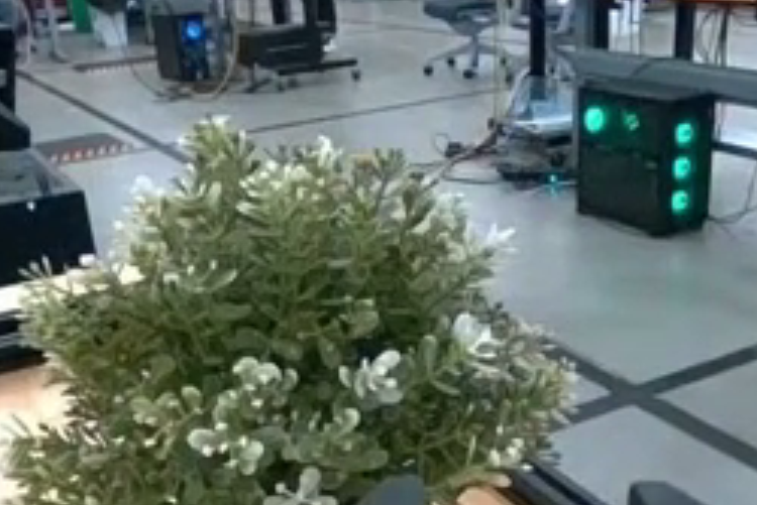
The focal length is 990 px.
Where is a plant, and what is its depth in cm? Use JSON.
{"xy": [292, 361], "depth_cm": 28.8}
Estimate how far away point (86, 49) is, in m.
5.69
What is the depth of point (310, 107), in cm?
505.8
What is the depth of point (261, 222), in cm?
28.8
